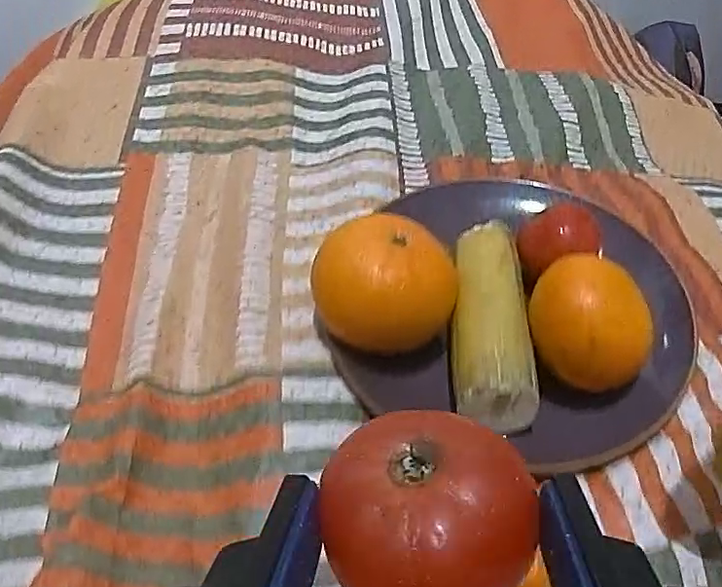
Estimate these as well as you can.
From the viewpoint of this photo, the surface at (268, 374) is 0.274 m away.
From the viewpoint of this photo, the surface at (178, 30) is 0.454 m away.
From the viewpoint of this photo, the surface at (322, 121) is 0.431 m away.
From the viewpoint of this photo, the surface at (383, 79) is 0.450 m away.
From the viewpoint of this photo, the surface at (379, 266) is 0.257 m away.
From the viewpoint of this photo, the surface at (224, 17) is 0.469 m away.
